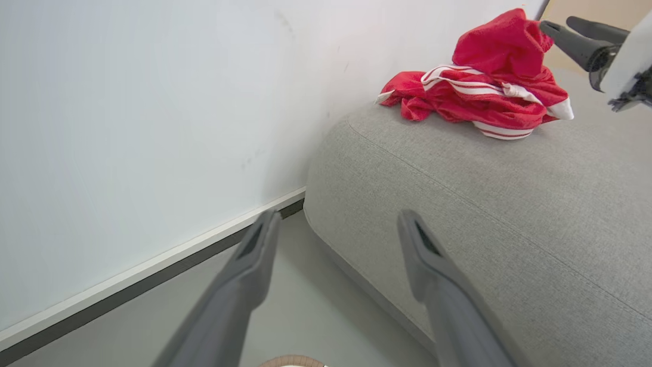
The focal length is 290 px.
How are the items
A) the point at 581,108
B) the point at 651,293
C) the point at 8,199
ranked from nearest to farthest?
the point at 651,293, the point at 8,199, the point at 581,108

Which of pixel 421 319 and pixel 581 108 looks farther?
pixel 581 108

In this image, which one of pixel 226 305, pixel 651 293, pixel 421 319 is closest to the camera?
pixel 226 305

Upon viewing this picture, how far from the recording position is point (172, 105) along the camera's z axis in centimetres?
40.1

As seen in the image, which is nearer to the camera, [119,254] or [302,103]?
[119,254]

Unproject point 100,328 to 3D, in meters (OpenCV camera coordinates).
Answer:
(-0.377, 0.243, 0.468)

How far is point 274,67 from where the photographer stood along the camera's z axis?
486mm

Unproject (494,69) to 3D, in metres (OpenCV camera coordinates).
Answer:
(0.242, -0.164, 0.414)

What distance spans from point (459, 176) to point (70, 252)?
0.549 metres

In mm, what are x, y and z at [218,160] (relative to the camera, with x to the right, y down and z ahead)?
(-184, -39, 504)

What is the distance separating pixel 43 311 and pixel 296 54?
1.837 ft

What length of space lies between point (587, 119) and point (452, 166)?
13.94 inches

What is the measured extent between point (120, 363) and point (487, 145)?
0.649 meters

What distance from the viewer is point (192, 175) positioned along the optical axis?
48.3 cm

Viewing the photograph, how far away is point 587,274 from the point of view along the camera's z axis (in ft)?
0.976

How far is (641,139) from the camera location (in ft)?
1.584

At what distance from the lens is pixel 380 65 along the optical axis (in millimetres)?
685

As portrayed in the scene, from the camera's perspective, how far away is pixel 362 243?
1.563 ft

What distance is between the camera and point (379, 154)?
0.432 meters

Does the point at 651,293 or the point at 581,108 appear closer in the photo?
the point at 651,293

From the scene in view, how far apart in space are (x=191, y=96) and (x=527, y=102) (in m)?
0.479

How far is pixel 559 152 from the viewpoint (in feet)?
1.367

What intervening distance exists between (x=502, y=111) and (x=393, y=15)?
1.154 ft
